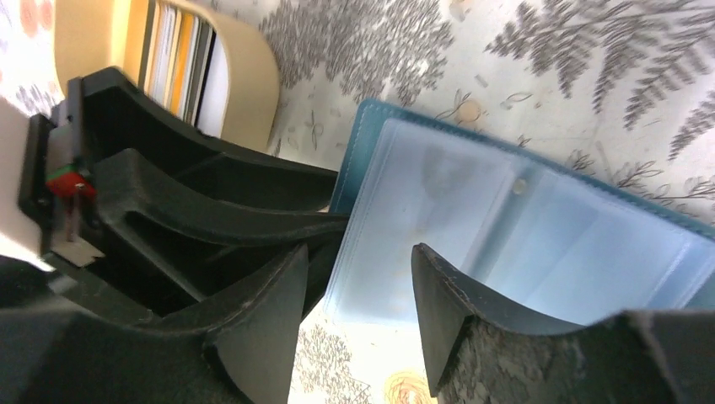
- Can you tell how far the surface at (307, 193) is from the camera? Measure in millimetres. Format: JSON
- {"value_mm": 187}
- How far does the surface at (601, 198) lie from the point of view of this shot? Measure in millimetres. Format: JSON
- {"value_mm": 147}
- Is the camera more than 20 millimetres away from the surface at (608, 376)? Format: JSON
- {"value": true}
- In terms of distance to the camera, which is greater: the surface at (21, 216) or the surface at (430, 163)? Format: JSON
- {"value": "surface at (430, 163)"}
- Depth reading at the surface at (501, 115)? Measure in millimetres. Format: JSON
- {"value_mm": 161}
- What depth would a depth sensor at the camera report for the surface at (336, 350)? Measure in millimetres. Format: JSON
- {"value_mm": 232}
